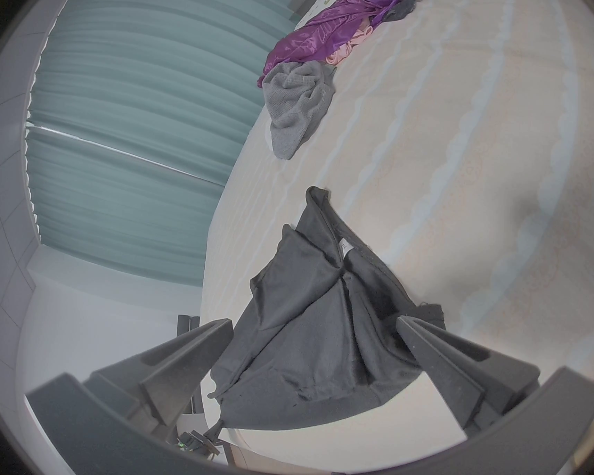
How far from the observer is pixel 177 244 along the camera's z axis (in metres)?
1.895

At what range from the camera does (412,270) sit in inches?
4.73

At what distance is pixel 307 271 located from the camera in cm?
21.2

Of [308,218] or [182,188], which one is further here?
[182,188]

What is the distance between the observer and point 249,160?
2.421ft

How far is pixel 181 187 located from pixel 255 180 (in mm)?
1393

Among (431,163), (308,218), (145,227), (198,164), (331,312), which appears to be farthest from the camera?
(145,227)

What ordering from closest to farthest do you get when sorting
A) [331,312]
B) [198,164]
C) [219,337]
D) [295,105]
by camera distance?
[219,337] → [331,312] → [295,105] → [198,164]

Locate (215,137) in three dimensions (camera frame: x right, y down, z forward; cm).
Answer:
(-69.0, -82.1, 131.9)

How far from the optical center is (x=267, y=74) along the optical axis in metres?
0.285

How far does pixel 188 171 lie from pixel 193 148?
0.218 metres

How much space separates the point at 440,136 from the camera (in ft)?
0.369

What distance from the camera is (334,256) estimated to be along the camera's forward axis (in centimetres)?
18.1

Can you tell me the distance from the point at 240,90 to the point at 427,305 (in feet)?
5.454

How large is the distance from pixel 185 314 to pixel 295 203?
2.554 meters

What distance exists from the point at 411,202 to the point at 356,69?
0.288 metres

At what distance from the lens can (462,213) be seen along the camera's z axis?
9.5cm

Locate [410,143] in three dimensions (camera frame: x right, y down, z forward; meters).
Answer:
(0.106, -0.089, 0.138)

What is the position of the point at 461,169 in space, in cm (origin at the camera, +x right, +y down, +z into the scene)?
(12.2, -5.1, 9.7)

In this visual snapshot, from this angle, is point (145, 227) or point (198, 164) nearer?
point (198, 164)

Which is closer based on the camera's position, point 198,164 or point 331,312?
point 331,312

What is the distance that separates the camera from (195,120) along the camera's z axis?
1175 millimetres

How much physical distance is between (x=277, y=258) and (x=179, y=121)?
1.570 metres
